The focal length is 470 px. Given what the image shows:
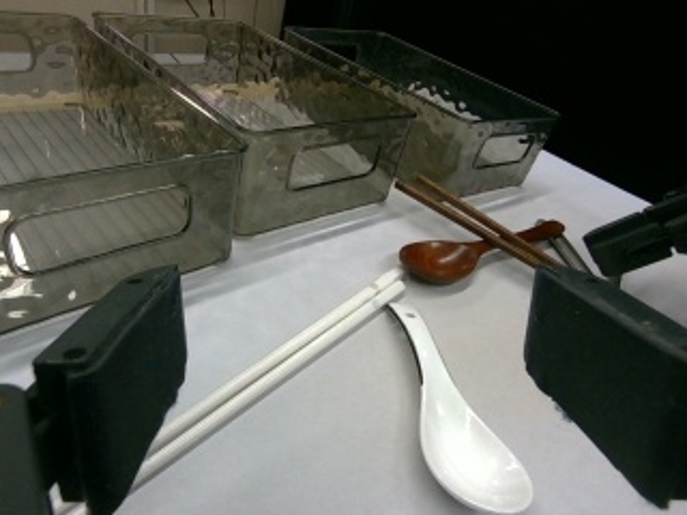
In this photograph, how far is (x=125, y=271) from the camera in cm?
23.3

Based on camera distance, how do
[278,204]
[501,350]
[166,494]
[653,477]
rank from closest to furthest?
[653,477] → [166,494] → [501,350] → [278,204]

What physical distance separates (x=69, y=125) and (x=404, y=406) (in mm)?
345

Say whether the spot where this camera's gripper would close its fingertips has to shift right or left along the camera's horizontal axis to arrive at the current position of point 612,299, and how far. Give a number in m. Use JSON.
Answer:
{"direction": "right", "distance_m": 0.043}

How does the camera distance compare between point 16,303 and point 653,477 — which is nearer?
point 653,477

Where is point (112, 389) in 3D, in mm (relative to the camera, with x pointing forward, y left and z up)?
(65, 33, -19)

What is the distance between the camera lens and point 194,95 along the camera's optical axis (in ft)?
0.951

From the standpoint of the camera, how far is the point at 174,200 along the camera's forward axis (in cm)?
32.0

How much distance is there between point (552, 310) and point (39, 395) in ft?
0.290

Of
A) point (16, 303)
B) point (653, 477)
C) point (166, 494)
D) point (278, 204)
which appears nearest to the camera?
point (653, 477)

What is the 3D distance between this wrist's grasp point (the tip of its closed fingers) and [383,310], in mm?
176

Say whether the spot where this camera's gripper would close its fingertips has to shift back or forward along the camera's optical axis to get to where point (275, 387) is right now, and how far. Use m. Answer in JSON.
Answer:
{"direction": "forward", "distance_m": 0.109}

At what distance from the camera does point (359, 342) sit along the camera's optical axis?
260mm

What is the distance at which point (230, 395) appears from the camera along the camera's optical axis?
0.212 meters

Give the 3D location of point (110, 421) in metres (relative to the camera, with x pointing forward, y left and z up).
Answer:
(0.065, 0.034, -0.024)

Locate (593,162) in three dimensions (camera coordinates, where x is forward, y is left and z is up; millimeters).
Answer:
(1124, -588, 225)

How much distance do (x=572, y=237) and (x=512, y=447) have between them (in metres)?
0.257

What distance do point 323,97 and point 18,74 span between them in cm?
25.6

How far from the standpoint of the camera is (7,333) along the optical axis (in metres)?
0.207

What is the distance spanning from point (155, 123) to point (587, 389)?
31.4 cm

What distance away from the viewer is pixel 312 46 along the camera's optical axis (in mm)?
477

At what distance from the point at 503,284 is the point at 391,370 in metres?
0.133

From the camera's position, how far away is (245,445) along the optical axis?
0.195 m

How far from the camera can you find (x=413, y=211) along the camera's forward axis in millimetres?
396

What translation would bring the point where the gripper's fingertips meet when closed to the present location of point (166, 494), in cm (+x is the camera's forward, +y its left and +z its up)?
(5.7, 7.0, -8.2)

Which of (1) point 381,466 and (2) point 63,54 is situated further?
(2) point 63,54
